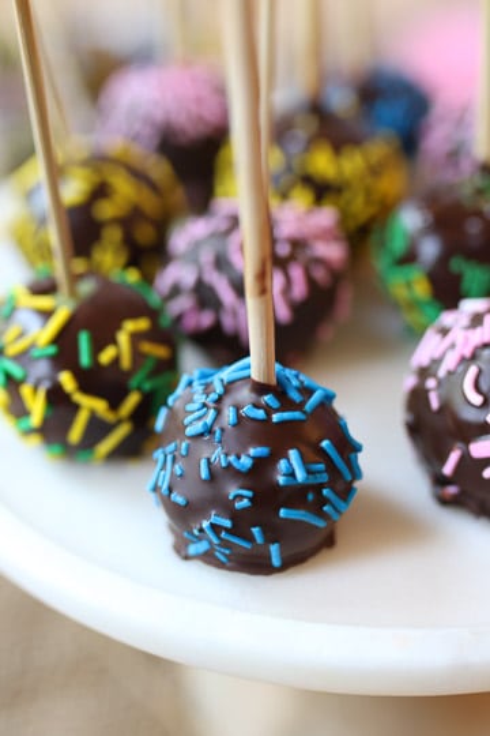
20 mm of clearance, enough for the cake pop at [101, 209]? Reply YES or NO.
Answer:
NO
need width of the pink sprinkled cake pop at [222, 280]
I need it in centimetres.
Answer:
The pink sprinkled cake pop at [222, 280]: about 4.2 cm.
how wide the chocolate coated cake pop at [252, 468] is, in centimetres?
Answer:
I'd put it at 3.8 cm.
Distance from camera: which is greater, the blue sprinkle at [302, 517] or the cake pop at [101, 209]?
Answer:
I'd go with the cake pop.
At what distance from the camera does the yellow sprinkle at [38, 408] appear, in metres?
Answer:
Its depth is about 0.277 m.
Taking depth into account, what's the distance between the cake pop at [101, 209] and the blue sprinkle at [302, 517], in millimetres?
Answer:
My estimate is 115 mm.
